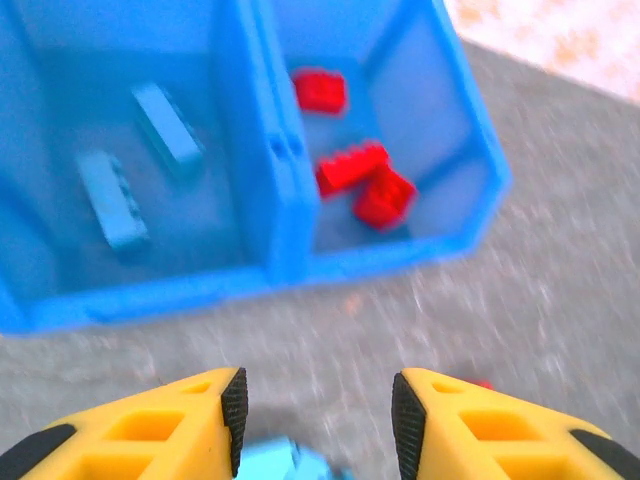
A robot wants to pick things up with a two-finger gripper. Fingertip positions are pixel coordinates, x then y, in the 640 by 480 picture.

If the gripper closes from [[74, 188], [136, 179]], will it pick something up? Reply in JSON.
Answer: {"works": true}

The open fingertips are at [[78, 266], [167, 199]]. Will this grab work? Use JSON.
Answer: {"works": false, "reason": "blocked"}

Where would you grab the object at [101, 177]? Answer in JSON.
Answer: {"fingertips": [[80, 221], [150, 199]]}

